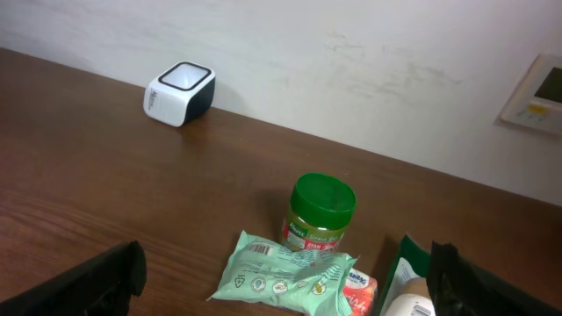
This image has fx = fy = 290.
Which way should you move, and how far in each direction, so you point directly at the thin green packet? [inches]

0.1 inches right and 4.9 inches down

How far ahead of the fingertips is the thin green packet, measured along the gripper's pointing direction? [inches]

4.2 inches

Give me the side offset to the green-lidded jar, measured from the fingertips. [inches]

1.7 inches right

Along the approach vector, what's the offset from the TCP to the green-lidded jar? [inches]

6.7 inches

